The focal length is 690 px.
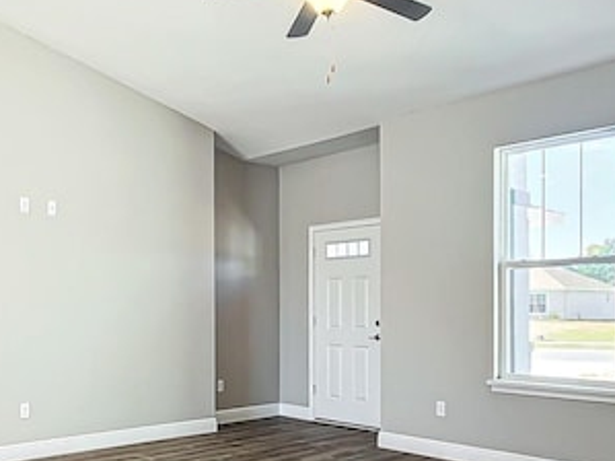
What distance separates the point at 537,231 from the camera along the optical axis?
545cm

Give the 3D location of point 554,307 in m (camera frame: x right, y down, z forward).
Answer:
(1.83, 0.59, 5.28)

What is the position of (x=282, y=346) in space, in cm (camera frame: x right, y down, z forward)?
(-31, 138, 803)

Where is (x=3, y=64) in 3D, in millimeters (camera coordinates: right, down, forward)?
(-2479, -1334, 5545)

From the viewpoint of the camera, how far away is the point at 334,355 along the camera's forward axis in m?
7.47

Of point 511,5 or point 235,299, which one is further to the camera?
point 235,299

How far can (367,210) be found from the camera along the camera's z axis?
7.30 metres

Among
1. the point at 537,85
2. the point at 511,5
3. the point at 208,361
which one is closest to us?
the point at 511,5

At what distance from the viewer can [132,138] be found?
253 inches

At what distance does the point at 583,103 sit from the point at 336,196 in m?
3.00

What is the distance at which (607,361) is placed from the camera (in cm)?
494

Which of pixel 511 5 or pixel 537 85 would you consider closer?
pixel 511 5

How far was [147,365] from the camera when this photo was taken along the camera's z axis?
628 centimetres

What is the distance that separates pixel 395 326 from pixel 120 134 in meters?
3.06

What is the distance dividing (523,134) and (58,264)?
3890 mm

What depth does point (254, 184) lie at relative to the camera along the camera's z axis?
8.01m

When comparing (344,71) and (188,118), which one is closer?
(344,71)

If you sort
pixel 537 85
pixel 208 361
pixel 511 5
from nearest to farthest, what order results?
pixel 511 5 → pixel 537 85 → pixel 208 361

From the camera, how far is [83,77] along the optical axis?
6.09 m

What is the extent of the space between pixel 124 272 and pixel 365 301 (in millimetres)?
2528

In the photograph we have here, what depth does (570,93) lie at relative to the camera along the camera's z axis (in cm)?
526

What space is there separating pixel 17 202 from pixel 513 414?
4.30 metres

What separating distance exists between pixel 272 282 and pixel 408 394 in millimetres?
2591
